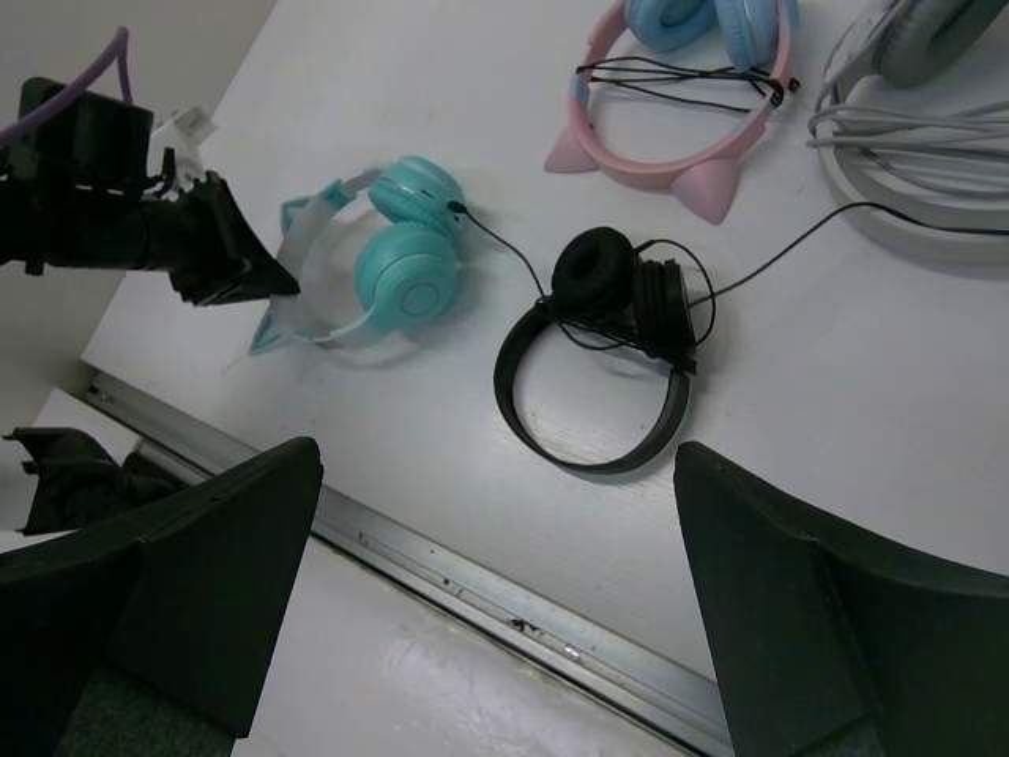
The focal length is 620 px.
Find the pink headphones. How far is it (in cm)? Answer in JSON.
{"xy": [759, 27], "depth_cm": 44.7}
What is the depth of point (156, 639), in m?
0.083
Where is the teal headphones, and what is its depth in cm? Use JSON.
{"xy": [404, 268], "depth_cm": 49.0}
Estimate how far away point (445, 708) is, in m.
0.429
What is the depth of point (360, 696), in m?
0.458
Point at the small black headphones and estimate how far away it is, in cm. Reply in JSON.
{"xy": [615, 295], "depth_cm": 43.5}
